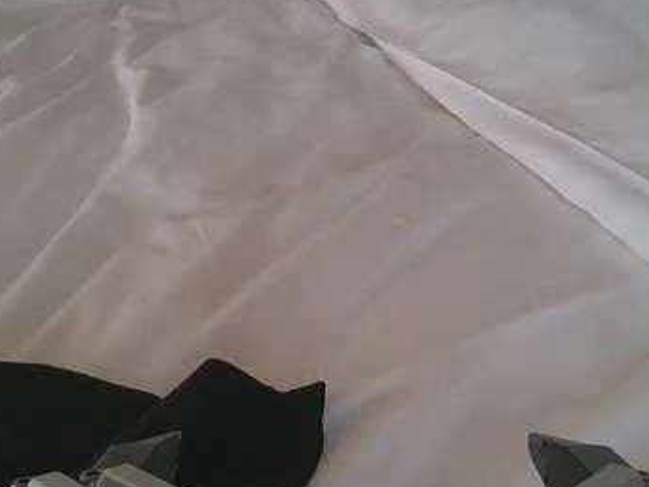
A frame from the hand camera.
camera to point 264,10 longer than camera to point 128,369? (yes/no) Answer: Yes
Which is the more faraway one, point 374,10 or point 275,339? Answer: Point 374,10
Which is the closer of the two, point 451,64 or point 642,368? Answer: Point 642,368
How far into the scene is point 468,472, counting from the camera? Answer: 24.3cm
how far is point 128,369 from point 451,64 in real life Answer: 33.4cm
Calculate the distance from point 264,10 to point 374,10. Answer: 18.3cm
